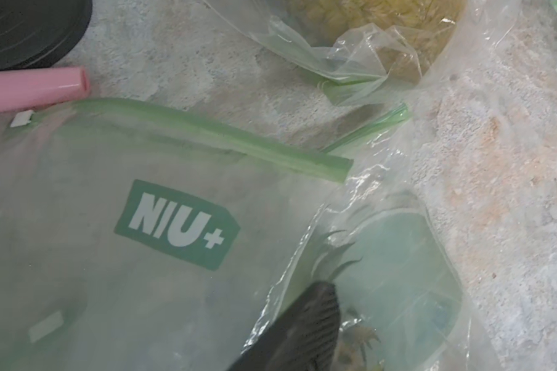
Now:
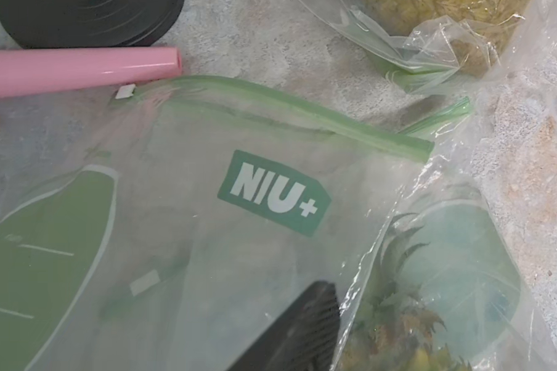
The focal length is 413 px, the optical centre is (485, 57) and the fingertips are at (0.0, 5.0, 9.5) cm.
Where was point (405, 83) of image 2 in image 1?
[332, 95]
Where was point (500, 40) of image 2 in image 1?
[432, 45]
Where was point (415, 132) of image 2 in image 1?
[346, 144]
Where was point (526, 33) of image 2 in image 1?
[462, 36]
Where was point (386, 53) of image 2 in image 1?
[310, 65]
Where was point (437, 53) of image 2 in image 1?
[363, 63]
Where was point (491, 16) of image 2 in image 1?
[422, 21]
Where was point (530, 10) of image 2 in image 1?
[465, 13]
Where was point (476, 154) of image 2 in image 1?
[417, 160]
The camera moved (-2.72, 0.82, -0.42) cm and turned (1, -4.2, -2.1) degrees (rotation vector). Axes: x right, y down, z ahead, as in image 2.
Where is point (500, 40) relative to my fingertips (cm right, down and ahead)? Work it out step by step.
In image 1: (432, 45)
Lens distortion: small
With the camera's turn undone = (432, 45) rotated by (-1, 4.2, 2.1) degrees = (463, 51)
Disparity in x = 463 - 500 = -37 px
Pixels from centre = 463 - 485 = -22 px
Depth = (focal length * move right - pixels from centre * move ahead) / disparity = (413 * (-2.72) - (-22) * (-0.42)) / (-37) = (-1123.36 - 9.24) / (-37) = -1132.6 / (-37) = 30.6 cm
Right of the camera = (x - centre x) * depth / focal length = (500 - 485) * 30.6 / 413 = 1.1 cm
Down from the camera = (y - centre y) * depth / focal length = (40 - 57) * 30.6 / 413 = -1.3 cm
From the fingertips = (right, down, depth) - fingertips = (1.1, -1.3, 30.6) - (0.0, 5.0, 9.5) = (1.1, -6.3, 21.1) cm
If I closed now, would that point be between the fingertips? no
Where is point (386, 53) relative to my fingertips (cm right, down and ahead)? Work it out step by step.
In image 1: (310, 65)
Lens distortion: small
With the camera's turn undone = (310, 65) rotated by (-1, 4.2, 2.1) degrees = (344, 66)
Disparity in x = 344 - 386 = -42 px
Pixels from centre = 344 - 485 = -141 px
Depth = (focal length * move right - pixels from centre * move ahead) / disparity = (413 * (-2.72) - (-141) * (-0.42)) / (-42) = (-1123.36 - 59.22) / (-42) = -1182.58 / (-42) = 28.2 cm
Right of the camera = (x - centre x) * depth / focal length = (386 - 485) * 28.2 / 413 = -6.8 cm
Down from the camera = (y - centre y) * depth / focal length = (53 - 57) * 28.2 / 413 = -0.3 cm
From the fingertips = (right, down, depth) - fingertips = (-6.8, -0.3, 28.2) - (0.0, 5.0, 9.5) = (-6.8, -5.3, 18.7) cm
If I closed now, would that point be between the fingertips? no
